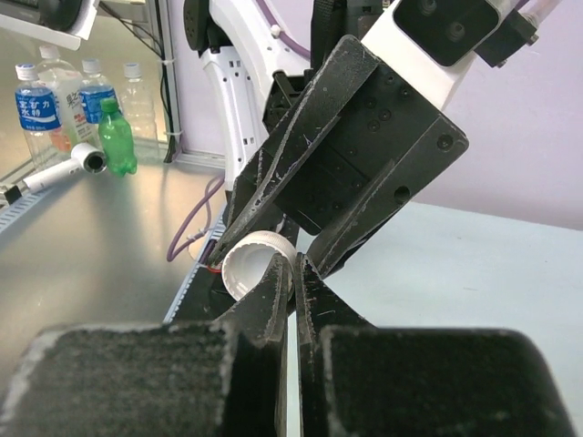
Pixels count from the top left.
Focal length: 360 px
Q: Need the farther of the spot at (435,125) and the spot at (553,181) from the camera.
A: spot at (553,181)
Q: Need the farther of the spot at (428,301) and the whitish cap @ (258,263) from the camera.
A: spot at (428,301)
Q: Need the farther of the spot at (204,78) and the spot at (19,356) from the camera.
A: spot at (204,78)
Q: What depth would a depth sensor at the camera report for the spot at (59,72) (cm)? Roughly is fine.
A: 69
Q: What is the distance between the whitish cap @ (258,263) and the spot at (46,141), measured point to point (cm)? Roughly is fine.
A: 76
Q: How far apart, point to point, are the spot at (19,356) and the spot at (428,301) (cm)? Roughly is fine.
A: 59
